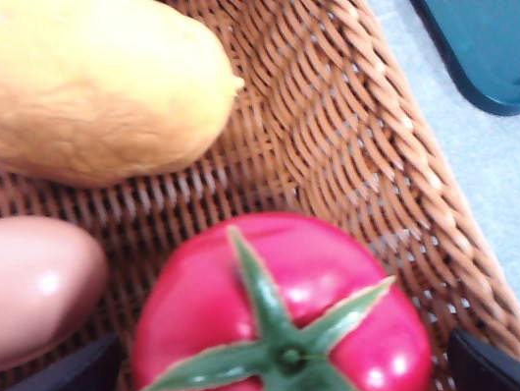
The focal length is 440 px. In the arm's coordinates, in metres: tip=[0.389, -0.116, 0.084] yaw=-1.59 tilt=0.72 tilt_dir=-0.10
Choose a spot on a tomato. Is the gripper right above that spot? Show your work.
Tomato: pixel (201, 314)
Going straight down, the gripper lands at: (289, 343)
Gap right in the image ≈ -0.022 m
Gap up in the image ≈ 0.004 m
Image right, in the arm's axes = (cos(yaw), sin(yaw)) = (cos(-1.59), sin(-1.59)) = (-0.019, -1.000)
Image up, in the arm's axes = (-sin(yaw), cos(yaw)) = (1.000, -0.019)
Move = gap right × image right + gap up × image up = -0.022 × (-0.019, -1.000) + 0.004 × (1.000, -0.019) = (0.004, 0.022) m
New position = tip + move = (0.389, -0.116) + (0.004, 0.022) = (0.393, -0.094) m
Distance to move = √(0.004² + 0.022²) = 0.022 m
Lined up (within 0.02 m)? 0.022 ≥ 0.02, so no
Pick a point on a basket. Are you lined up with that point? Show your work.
Basket: pixel (328, 138)
Going straight down, the gripper lands at: (289, 343)
Gap right in the image ≈ 0.017 m
Gap up in the image ≈ 0.077 m
Image right, in the arm's axes = (cos(yaw), sin(yaw)) = (cos(-1.59), sin(-1.59)) = (-0.019, -1.000)
Image up, in the arm's axes = (-sin(yaw), cos(yaw)) = (1.000, -0.019)
Move = gap right × image right + gap up × image up = 0.017 × (-0.019, -1.000) + 0.077 × (1.000, -0.019) = (0.077, -0.018) m
New position = tip + move = (0.389, -0.116) + (0.077, -0.018) = (0.466, -0.134) m
Distance to move = √(0.077² + (-0.018)²) = 0.079 m
Lined up (within 0.02 m)? 0.079 ≥ 0.02, so no
